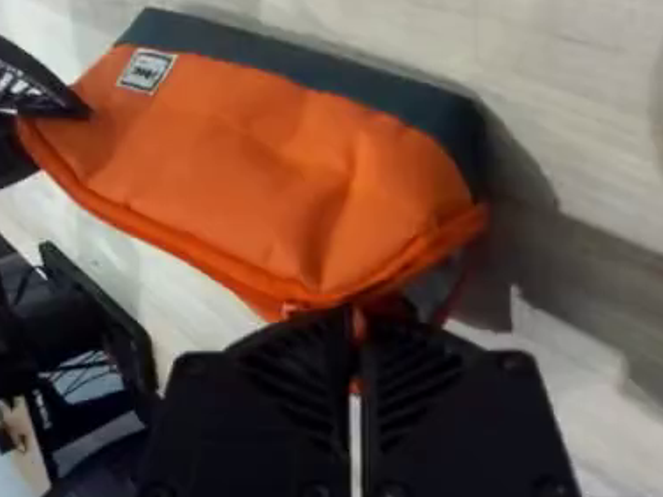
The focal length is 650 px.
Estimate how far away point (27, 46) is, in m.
0.498
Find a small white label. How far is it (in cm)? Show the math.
Location: (152, 62)
Edges: (135, 89), (158, 51)
Size in pixels = √((158 − 135)² + (89 − 51)²) = 44 px
True size ≈ 2.0 cm
Distance = focal length × true size / size in pixels = 650 × 2.0 / 44 = 29.5 cm
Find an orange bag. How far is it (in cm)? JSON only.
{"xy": [277, 159], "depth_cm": 22.5}
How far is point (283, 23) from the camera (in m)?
0.276
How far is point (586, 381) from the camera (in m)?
0.227
